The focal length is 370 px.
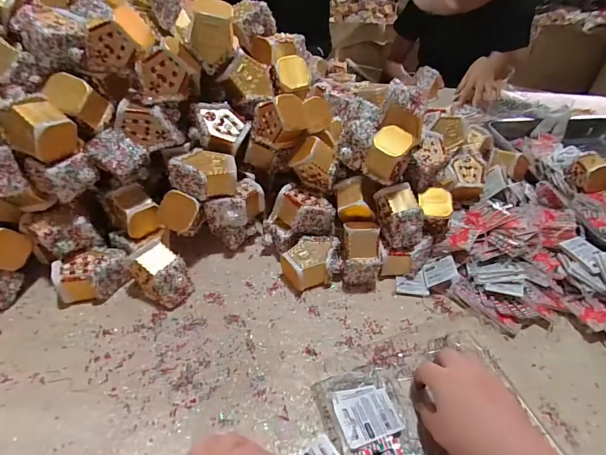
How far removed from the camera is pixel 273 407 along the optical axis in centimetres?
38.8

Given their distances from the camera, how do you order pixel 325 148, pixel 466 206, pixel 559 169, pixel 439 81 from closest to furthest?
pixel 325 148 < pixel 466 206 < pixel 559 169 < pixel 439 81

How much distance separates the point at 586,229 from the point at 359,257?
1.144 feet

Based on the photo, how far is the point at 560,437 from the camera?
0.352 metres

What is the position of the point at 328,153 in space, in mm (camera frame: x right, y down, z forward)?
(38, -104, 519)

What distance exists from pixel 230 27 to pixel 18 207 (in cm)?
36.0

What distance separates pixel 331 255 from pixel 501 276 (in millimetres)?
227

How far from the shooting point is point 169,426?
0.378 meters

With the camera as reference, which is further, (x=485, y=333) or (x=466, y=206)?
(x=466, y=206)

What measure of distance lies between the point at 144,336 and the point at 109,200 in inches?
7.62

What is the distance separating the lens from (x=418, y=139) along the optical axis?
499 mm

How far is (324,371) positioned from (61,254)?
366mm

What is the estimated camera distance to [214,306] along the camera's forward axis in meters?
0.489

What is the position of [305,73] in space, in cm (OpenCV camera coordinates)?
(0.5, -21.6, 51.9)

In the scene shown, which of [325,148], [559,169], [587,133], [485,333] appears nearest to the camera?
[485,333]

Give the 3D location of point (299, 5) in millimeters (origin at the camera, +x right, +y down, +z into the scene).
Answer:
(-7, -730, 1214)

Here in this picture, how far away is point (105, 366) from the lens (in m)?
0.431

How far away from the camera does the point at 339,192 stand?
529 millimetres

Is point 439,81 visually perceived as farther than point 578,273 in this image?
Yes

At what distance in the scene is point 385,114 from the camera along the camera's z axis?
1.594 feet

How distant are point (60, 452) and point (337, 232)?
1.269 ft

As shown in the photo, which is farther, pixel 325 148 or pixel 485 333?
pixel 325 148

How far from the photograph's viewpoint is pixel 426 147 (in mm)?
517
